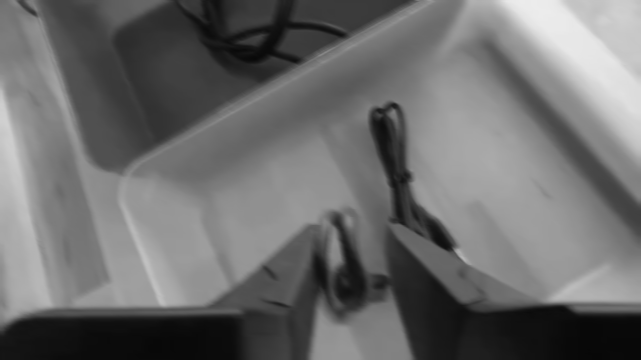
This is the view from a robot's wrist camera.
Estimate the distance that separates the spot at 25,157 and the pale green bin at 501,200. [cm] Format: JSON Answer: {"answer_cm": 36.8}
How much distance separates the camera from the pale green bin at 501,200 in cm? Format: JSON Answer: {"answer_cm": 21.4}
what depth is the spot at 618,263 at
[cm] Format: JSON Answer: {"answer_cm": 19.4}
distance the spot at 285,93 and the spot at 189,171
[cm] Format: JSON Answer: {"answer_cm": 8.2}
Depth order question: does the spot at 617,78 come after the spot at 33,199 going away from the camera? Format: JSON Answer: {"answer": false}
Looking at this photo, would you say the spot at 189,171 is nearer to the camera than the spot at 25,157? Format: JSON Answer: {"answer": true}
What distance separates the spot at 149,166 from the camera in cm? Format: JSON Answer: {"answer_cm": 18.3}
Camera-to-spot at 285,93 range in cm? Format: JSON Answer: {"answer_cm": 18.8}
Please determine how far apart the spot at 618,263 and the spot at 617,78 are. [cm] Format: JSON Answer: {"answer_cm": 11.0}
